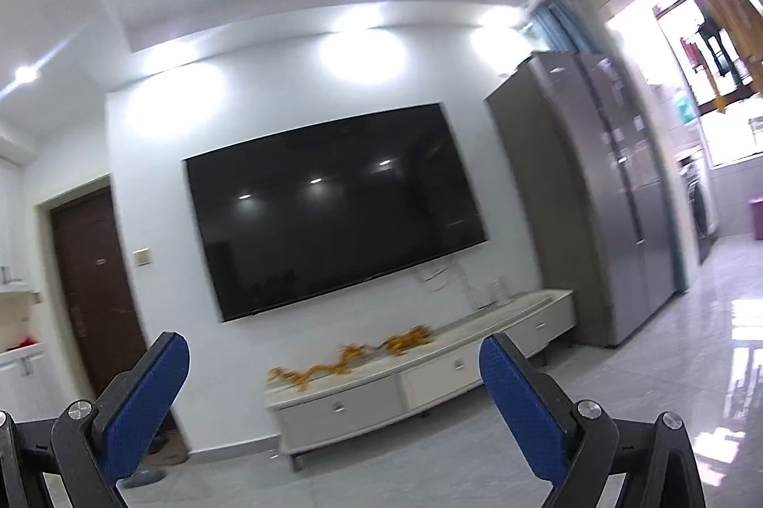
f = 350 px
Query: In a mirror-image copy of this picture, where would the tall grey refrigerator be relative to the wall-mounted television: right or left? Return JSON.
Result: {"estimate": "left"}
Query: If the aim is to nudge the tall grey refrigerator so it ends up further from the wall-mounted television, should the gripper contact the tall grey refrigerator on its right or left side from the camera's perspective? Return JSON.
Result: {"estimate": "left"}
